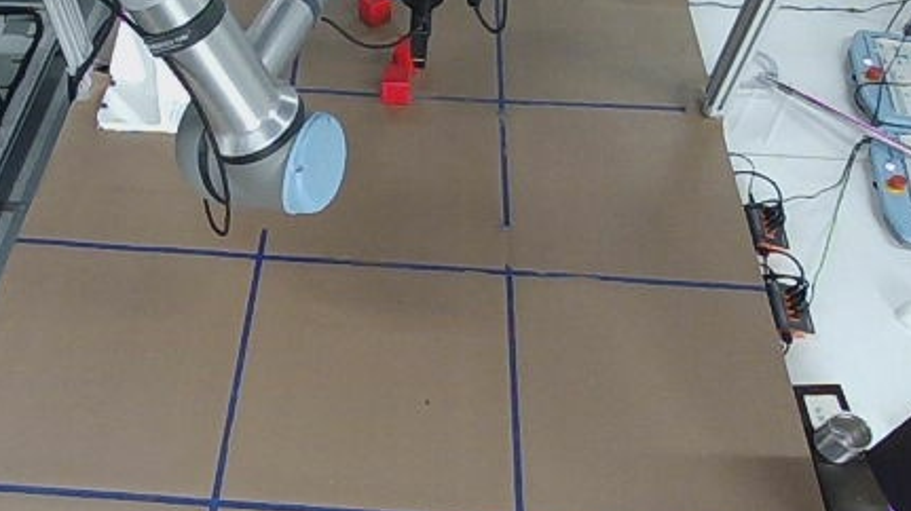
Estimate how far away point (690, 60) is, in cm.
153.5
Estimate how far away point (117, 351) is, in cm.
115.5
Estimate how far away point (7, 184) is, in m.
2.426
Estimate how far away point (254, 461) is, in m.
1.057
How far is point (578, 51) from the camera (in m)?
1.556
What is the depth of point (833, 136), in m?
1.567
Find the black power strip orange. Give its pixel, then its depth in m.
(766, 220), 1.385 m
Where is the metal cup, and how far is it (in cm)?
(838, 440), 108.2 cm
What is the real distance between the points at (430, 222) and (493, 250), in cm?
11.5
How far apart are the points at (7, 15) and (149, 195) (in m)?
1.923
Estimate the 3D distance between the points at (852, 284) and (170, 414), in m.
1.163
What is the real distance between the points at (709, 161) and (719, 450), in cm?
56.0
